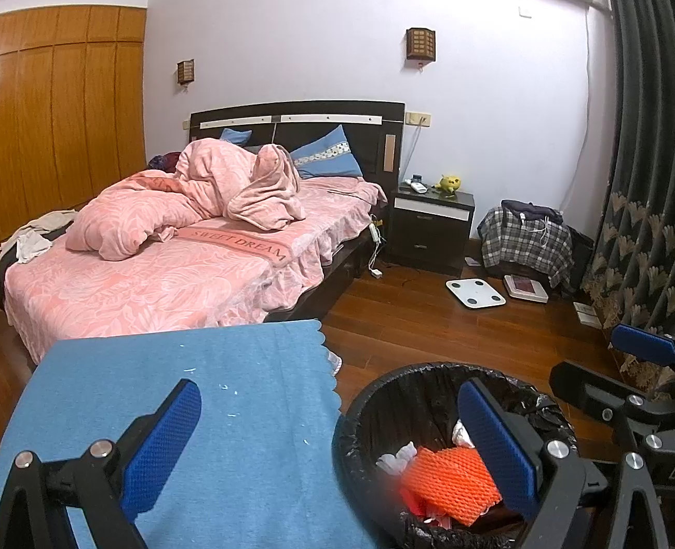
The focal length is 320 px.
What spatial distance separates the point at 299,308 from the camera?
1.142 meters

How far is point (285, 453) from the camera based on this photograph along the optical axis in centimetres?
34.9

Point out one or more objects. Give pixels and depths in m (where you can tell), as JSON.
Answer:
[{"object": "bed", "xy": [162, 272], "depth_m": 0.871}, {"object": "black trash bin", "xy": [380, 413], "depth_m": 0.434}, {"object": "white scale", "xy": [476, 293], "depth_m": 1.736}, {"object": "orange foam net", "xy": [453, 480]}, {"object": "black nightstand", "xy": [432, 225], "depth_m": 1.859}, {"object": "blue cloth-covered table", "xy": [224, 423], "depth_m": 0.382}]

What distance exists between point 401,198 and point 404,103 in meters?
0.738

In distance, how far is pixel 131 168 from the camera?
2903 mm

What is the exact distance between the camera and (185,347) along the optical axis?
51.5 cm

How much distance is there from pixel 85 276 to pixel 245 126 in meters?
2.006

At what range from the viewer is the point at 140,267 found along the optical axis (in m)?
0.894

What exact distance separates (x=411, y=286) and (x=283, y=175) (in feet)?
3.199

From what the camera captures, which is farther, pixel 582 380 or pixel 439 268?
pixel 439 268

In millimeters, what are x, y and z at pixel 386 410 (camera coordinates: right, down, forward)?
(74, 202, 443)

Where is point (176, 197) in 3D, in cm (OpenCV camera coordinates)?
(-66.8, -33.1, 119.4)

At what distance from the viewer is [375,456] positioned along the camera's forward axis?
1.383 ft

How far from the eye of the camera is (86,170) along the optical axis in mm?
2358

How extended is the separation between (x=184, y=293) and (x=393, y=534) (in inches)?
29.47

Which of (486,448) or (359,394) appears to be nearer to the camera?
(486,448)

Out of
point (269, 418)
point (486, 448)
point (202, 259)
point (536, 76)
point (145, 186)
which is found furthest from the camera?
point (536, 76)

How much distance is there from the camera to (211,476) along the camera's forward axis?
305 millimetres
